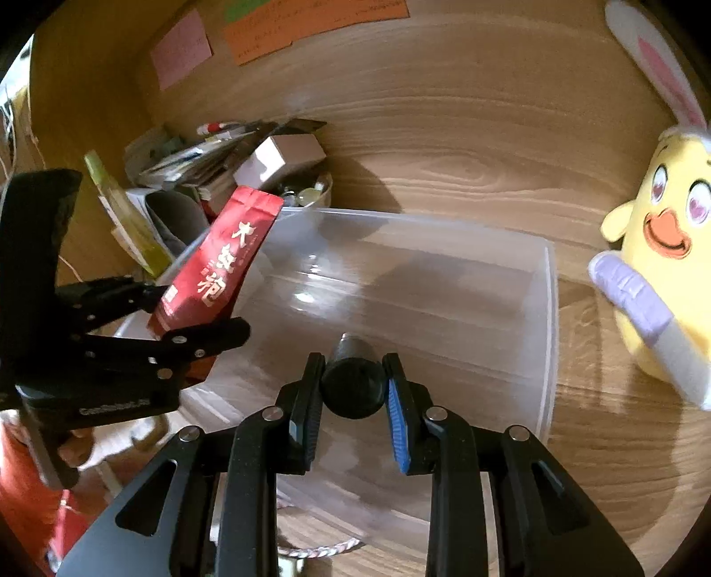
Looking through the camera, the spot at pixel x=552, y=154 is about 6 inches away.
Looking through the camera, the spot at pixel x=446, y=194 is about 10 inches away.
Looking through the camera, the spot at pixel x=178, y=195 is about 9 inches away.
